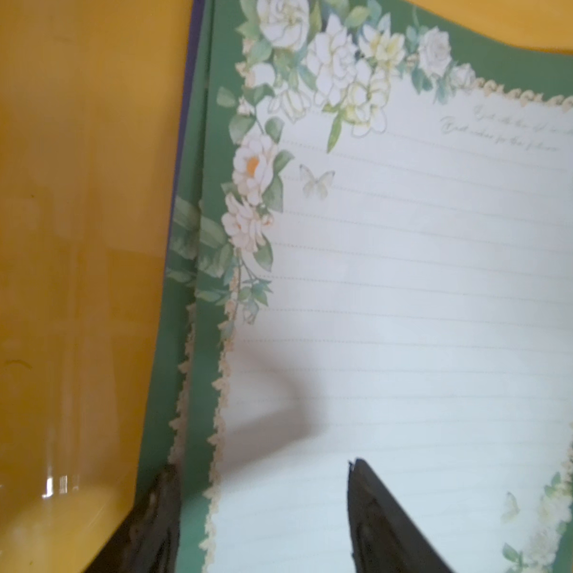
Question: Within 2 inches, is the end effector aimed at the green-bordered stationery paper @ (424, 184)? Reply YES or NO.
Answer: NO

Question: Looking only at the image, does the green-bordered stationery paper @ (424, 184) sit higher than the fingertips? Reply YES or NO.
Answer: YES

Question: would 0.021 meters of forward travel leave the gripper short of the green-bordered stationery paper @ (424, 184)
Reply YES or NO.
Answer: YES

